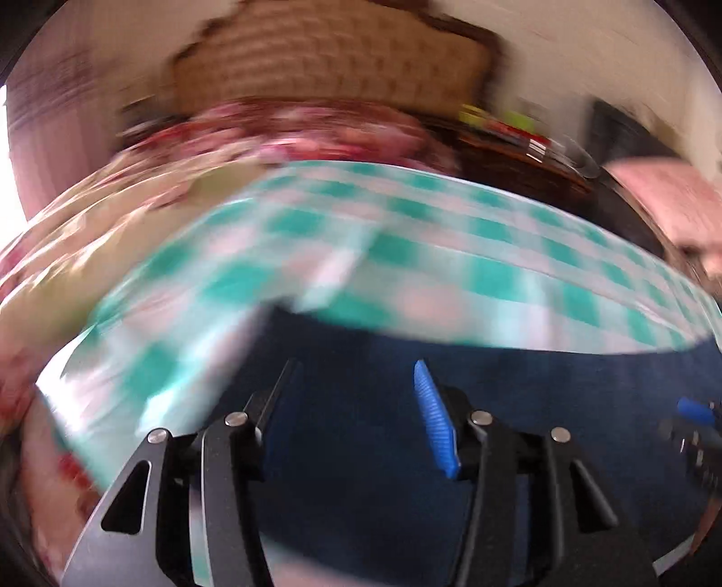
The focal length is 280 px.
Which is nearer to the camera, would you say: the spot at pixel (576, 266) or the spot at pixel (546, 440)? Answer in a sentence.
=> Pretty sure it's the spot at pixel (546, 440).
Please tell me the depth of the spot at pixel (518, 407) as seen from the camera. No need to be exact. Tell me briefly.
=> 16 centimetres, roughly.
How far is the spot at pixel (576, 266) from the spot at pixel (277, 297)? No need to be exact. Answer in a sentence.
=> That's roughly 37 centimetres.
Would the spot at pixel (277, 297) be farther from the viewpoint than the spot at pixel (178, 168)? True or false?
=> False.
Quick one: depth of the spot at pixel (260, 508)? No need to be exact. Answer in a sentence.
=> Its depth is about 11 centimetres.
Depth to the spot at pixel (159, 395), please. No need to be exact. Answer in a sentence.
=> It's 15 centimetres away.
